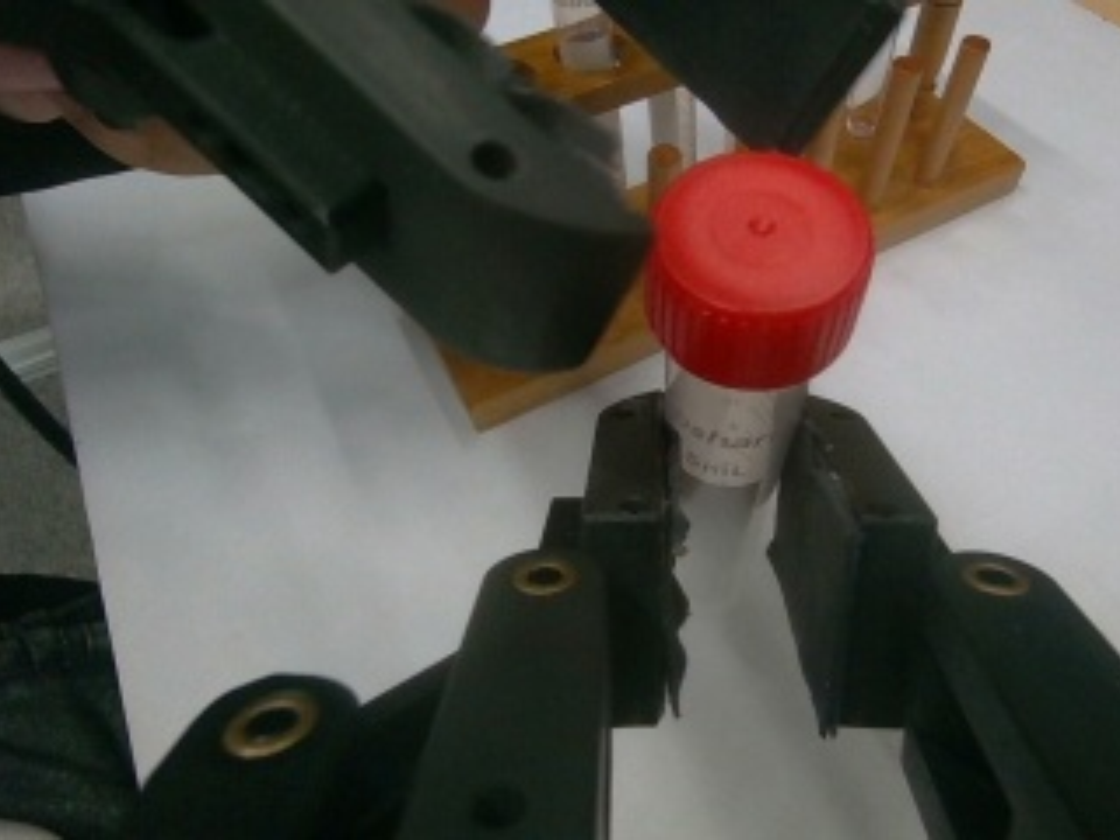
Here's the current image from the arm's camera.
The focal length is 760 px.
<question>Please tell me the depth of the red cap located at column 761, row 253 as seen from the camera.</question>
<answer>approximately 5.3 cm</answer>
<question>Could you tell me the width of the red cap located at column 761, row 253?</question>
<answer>approximately 1.5 cm</answer>
